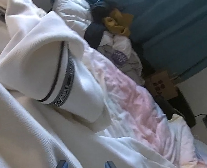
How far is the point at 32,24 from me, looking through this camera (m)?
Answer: ~0.23 m
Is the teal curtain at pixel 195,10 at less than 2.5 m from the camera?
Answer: Yes
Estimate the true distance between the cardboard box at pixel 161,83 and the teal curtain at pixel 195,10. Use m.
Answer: ~0.86 m
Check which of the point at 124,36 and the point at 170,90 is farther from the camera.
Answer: The point at 170,90
